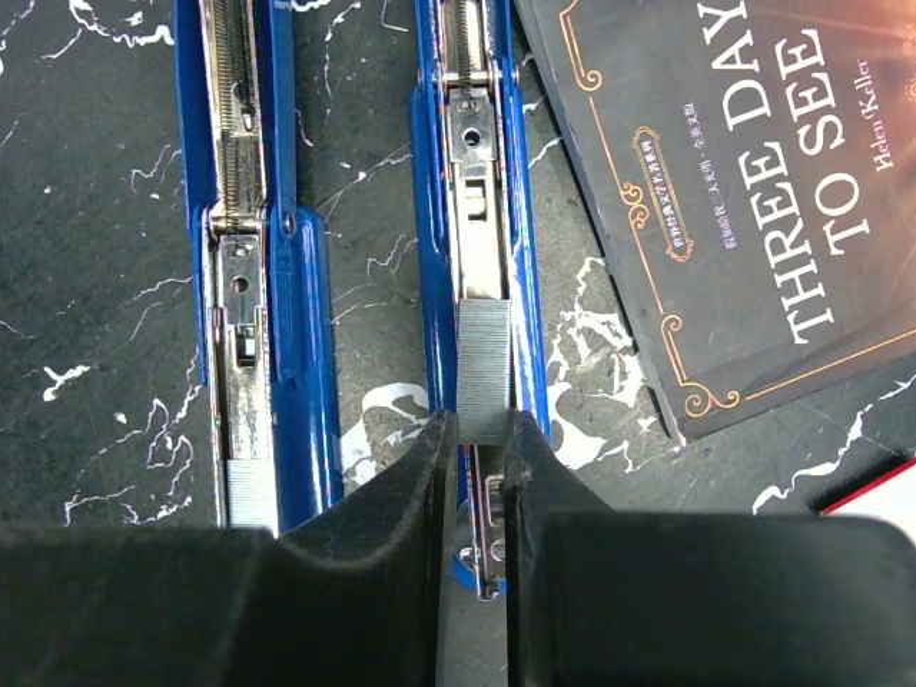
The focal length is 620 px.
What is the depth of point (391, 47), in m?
0.18
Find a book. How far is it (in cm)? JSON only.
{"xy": [845, 153], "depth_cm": 17.9}
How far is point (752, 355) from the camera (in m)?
0.18
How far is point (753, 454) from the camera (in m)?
0.20
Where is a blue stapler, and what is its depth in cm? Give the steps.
Pixel: (254, 235)
Endpoints: (191, 271), (325, 257)
Size in pixels = √((325 − 191)² + (271 − 257)²) = 135 px
True size ≈ 3.6 cm
Distance from the camera = focal length × true size ÷ size in pixels = 620 × 3.6 ÷ 135 = 16.5 cm
